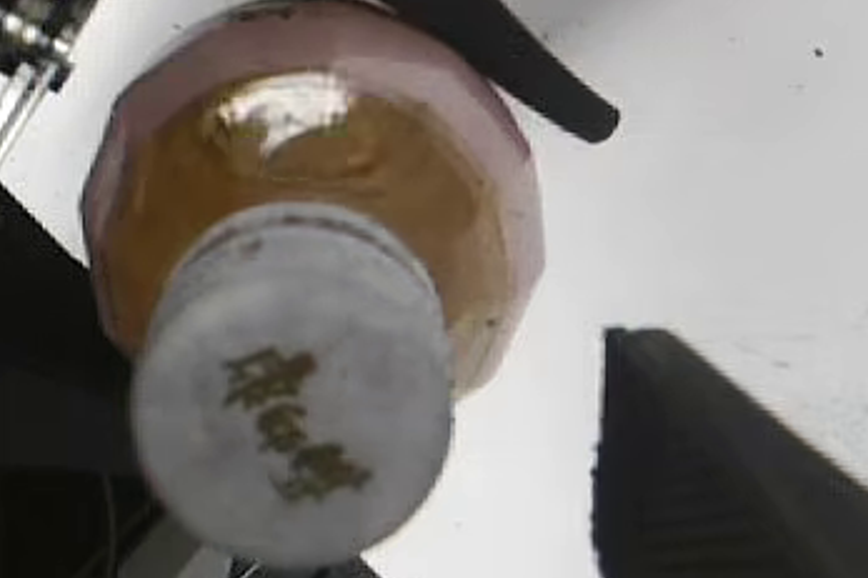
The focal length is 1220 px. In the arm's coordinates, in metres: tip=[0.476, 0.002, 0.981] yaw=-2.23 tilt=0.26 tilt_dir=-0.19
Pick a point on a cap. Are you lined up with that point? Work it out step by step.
Cap: at (291, 381)
Going straight down, the gripper lands at: (302, 428)
Offset right in the picture ~ 0.000 m
Offset up in the picture ~ 0.009 m
Picture right, in the arm's axes = (cos(yaw), sin(yaw)) = (cos(-2.23), sin(-2.23)) = (-0.612, -0.790)
Picture up, in the arm's axes = (-sin(yaw), cos(yaw)) = (0.790, -0.612)
Move = offset right * picture right + offset up * picture up = 0.000 * (-0.612, -0.790) + 0.009 * (0.790, -0.612) = (0.007, -0.006) m
Target = tip + move = (0.476, 0.002) + (0.007, -0.006) = (0.483, -0.004) m
Distance to move = sqrt(0.007**2 + (-0.006)**2) = 0.009 m
Lined up (within 0.02 m)? 0.009 < 0.02, so yes
